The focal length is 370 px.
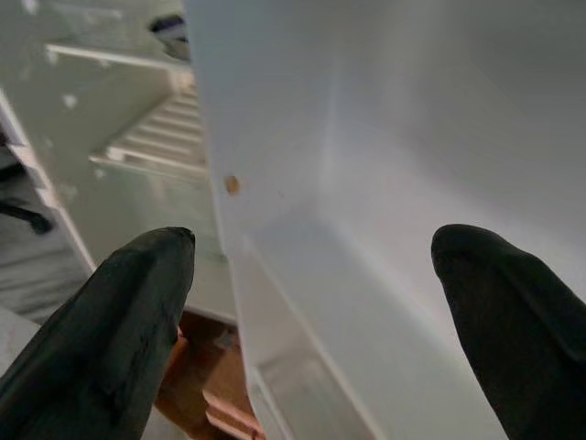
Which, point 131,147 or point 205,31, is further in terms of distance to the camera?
point 131,147

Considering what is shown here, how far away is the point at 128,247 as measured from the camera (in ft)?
0.254

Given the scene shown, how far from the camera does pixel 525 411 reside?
6.6 cm

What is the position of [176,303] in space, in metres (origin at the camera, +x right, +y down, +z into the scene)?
(-0.027, 0.020, 0.085)

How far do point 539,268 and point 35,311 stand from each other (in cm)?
112.6

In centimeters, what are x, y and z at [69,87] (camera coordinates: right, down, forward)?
(-32.0, -18.2, 52.4)

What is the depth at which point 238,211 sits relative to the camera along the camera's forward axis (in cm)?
24.5

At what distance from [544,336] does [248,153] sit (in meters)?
0.182

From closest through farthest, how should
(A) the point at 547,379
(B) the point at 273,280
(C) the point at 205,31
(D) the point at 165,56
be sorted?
(A) the point at 547,379 → (C) the point at 205,31 → (B) the point at 273,280 → (D) the point at 165,56

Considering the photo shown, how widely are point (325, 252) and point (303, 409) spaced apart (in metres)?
0.228

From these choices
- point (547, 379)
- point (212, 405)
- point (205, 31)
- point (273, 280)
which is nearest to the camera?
point (547, 379)

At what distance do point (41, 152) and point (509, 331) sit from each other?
59.8 centimetres

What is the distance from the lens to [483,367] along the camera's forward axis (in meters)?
0.078

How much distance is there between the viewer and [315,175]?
0.248 meters

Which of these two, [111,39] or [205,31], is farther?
[111,39]

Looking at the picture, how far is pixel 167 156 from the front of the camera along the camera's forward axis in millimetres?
562

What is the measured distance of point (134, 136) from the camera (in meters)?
0.604

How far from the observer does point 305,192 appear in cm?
25.5

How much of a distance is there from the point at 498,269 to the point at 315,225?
0.643 feet

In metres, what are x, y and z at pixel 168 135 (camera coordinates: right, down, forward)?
(-0.204, -0.131, 0.604)

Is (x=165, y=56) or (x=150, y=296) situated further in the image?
(x=165, y=56)

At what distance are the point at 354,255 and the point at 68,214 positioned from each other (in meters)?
0.515

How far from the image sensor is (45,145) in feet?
1.681
